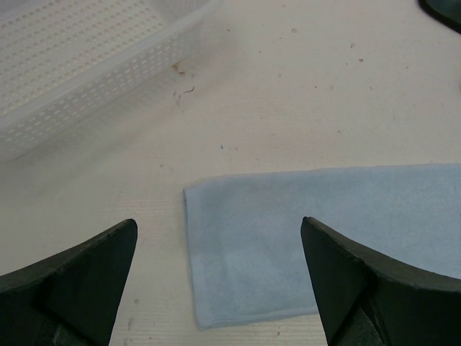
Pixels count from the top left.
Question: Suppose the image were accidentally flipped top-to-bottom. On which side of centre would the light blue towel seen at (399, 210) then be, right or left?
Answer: right

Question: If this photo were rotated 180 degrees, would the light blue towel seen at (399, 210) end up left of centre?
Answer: yes

